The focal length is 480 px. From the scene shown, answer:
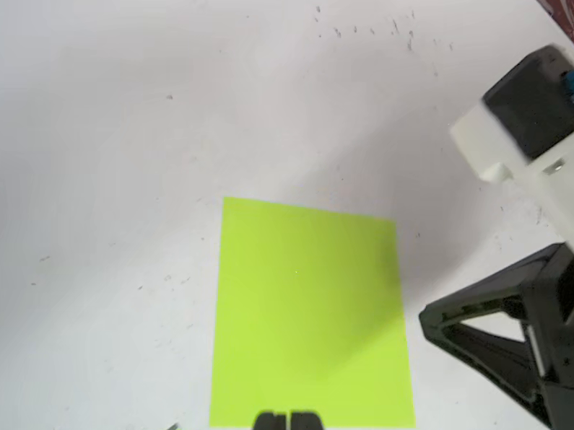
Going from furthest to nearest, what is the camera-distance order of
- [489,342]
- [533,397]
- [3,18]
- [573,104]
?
[3,18]
[489,342]
[533,397]
[573,104]

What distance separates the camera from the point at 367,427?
0.280 metres

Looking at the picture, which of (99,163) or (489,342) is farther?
(99,163)

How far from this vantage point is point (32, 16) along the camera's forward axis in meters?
0.300

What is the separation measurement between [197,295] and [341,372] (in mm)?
91

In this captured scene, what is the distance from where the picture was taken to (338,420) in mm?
277

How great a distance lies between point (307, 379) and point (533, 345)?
0.406ft

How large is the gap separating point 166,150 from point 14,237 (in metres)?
0.092

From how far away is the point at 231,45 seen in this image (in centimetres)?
34.1

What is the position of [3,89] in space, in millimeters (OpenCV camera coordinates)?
(-164, -69, 279)

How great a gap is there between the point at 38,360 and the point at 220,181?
12.9 centimetres

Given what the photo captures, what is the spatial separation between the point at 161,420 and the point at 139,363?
2.7 cm

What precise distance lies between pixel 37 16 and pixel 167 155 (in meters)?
0.120

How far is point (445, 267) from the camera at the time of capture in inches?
13.13

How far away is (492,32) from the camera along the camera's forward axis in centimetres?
44.2

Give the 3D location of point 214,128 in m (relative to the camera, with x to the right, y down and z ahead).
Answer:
(-0.047, -0.054, 0.314)

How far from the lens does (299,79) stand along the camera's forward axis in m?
0.350

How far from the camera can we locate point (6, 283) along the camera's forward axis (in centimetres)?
24.7

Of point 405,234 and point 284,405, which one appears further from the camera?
point 405,234

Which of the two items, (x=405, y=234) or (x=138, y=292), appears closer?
(x=138, y=292)

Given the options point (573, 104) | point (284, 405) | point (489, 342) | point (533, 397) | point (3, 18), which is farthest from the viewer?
point (3, 18)

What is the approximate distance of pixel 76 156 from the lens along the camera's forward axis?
0.279m

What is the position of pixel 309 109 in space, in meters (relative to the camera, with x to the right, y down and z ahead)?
(0.016, -0.072, 0.344)
